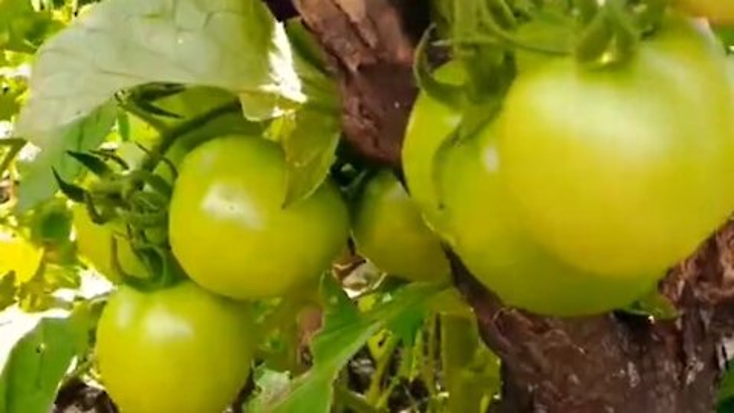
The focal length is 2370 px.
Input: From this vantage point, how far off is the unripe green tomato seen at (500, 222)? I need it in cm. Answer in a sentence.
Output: The unripe green tomato seen at (500, 222) appears at a camera distance of 63.7 centimeters.
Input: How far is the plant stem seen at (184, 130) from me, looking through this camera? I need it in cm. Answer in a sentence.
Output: The plant stem seen at (184, 130) lies at roughly 80.2 centimeters from the camera.
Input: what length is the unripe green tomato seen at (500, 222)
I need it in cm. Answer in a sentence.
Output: Tip to tip, the unripe green tomato seen at (500, 222) measures about 6.9 centimeters.
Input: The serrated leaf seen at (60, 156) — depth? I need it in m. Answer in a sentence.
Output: In camera coordinates, the serrated leaf seen at (60, 156) has a depth of 0.814 meters.
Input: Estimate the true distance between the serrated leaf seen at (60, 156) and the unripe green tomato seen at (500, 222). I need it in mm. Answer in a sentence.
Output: The distance separating the serrated leaf seen at (60, 156) and the unripe green tomato seen at (500, 222) is roughly 227 millimeters.
